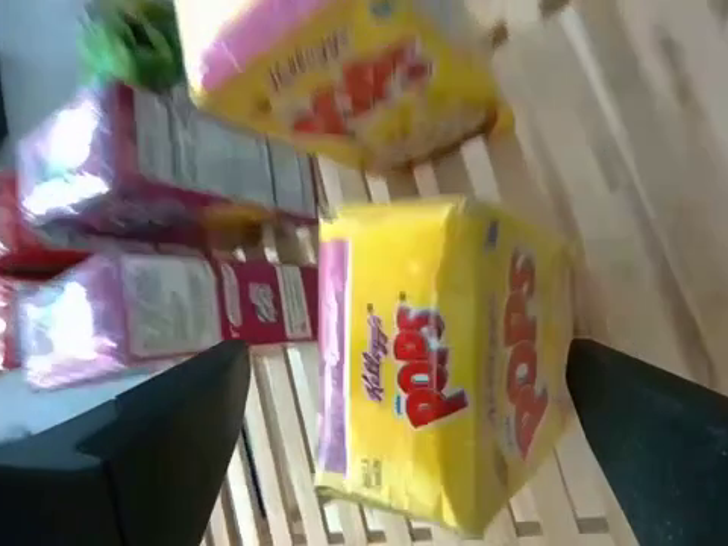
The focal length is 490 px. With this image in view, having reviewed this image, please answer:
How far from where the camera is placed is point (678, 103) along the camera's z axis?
18.4 centimetres

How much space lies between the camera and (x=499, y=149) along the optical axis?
0.727ft

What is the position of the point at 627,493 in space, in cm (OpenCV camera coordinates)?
(4.7, 3.9, 8.5)

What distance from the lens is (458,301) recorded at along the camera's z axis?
76 millimetres

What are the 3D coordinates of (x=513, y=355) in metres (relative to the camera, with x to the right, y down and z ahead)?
(0.028, 0.016, 0.092)

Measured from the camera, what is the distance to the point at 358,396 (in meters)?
0.080

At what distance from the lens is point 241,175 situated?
0.228 metres

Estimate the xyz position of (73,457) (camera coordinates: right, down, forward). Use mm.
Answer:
(-34, 21, 57)

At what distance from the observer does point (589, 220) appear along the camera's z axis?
200mm

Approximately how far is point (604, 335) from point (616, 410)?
0.119 m

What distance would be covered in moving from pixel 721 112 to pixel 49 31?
3105 mm

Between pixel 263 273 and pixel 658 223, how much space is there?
0.167 m

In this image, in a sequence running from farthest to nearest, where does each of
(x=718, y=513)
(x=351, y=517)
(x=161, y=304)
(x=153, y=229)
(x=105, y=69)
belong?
(x=105, y=69) → (x=351, y=517) → (x=153, y=229) → (x=161, y=304) → (x=718, y=513)

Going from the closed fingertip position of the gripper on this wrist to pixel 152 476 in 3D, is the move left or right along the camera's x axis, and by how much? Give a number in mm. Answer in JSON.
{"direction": "left", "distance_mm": 41}

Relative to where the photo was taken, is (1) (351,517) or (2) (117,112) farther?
(1) (351,517)

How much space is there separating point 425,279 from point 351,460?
0.104 ft

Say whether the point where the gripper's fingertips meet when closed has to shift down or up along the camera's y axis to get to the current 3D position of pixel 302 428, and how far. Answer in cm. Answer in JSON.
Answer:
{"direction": "down", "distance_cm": 6.9}

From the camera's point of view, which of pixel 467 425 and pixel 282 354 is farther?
pixel 282 354

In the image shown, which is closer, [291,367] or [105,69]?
[291,367]

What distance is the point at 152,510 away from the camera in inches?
2.69

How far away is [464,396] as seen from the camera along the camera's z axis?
0.074 m

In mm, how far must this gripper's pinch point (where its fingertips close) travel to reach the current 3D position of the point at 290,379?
189

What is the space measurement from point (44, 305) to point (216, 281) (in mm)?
66

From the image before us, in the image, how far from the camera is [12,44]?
2717 millimetres

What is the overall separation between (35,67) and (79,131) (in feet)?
9.957

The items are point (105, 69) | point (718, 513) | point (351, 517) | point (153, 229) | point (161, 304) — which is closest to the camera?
point (718, 513)

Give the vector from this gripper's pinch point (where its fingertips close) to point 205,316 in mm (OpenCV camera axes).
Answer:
(-75, -3, 87)
